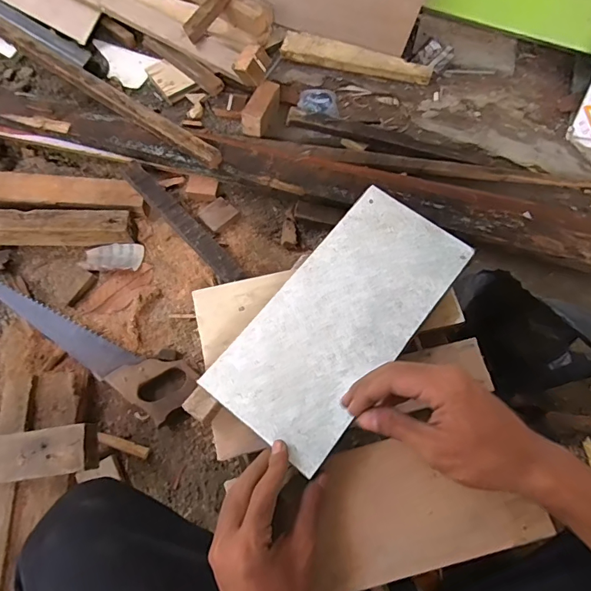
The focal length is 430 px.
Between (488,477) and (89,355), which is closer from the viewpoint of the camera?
(488,477)

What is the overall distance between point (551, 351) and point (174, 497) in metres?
0.599

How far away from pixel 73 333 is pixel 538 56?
1086 millimetres

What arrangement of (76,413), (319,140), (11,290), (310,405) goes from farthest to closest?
1. (319,140)
2. (11,290)
3. (76,413)
4. (310,405)

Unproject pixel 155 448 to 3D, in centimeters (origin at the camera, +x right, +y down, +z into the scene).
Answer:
(-21.2, 23.1, 65.7)

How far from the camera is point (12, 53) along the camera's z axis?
92.6 cm

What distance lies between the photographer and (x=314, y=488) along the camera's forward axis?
367 millimetres

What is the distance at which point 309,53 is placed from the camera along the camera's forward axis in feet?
3.017

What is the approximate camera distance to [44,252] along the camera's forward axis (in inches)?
30.60

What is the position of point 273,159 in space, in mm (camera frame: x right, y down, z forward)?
(-39, -241, 769)

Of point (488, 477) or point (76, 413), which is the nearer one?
point (488, 477)

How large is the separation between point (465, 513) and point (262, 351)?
0.779 feet

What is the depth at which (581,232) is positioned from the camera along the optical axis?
77.0 centimetres

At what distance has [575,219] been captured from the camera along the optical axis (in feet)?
2.603

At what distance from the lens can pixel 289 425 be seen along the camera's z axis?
38.3 cm

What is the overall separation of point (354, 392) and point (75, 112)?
0.750m

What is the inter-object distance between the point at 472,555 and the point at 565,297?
55.1 centimetres

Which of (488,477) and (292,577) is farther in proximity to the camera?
(292,577)

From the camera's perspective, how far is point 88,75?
0.808 metres

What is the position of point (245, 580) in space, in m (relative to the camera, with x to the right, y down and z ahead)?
(-0.036, 0.204, 0.311)

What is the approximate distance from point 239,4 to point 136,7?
0.213 m

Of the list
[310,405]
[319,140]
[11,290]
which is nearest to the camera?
[310,405]

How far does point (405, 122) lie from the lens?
2.918 feet
